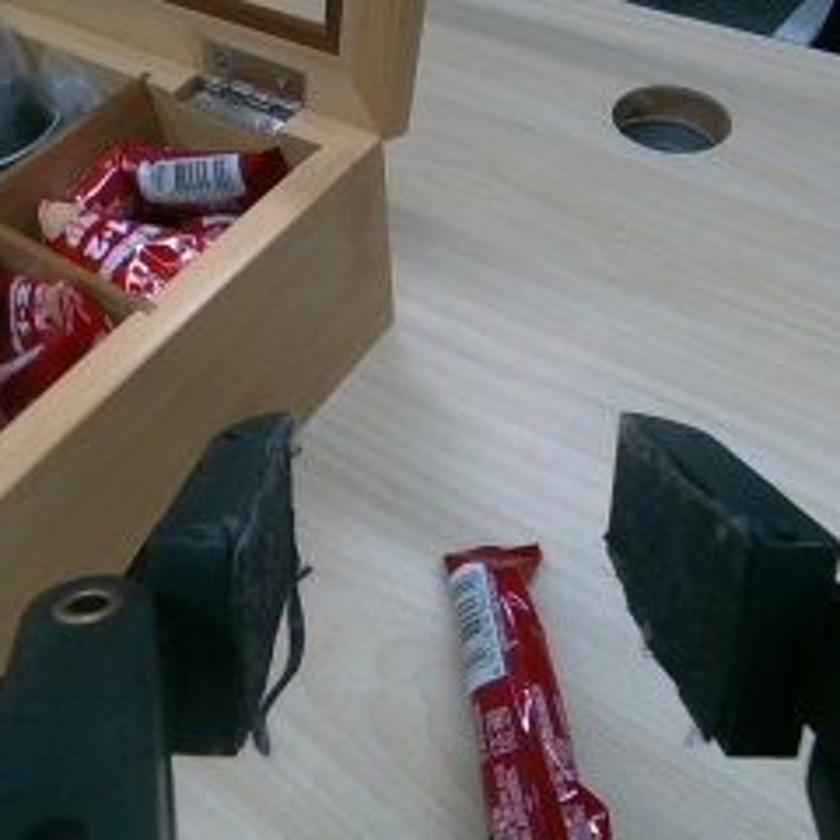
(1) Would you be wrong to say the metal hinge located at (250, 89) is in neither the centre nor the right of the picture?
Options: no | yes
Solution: no
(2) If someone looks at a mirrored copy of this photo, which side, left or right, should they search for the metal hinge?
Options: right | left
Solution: right
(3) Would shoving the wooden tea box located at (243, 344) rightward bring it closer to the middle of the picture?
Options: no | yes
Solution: yes
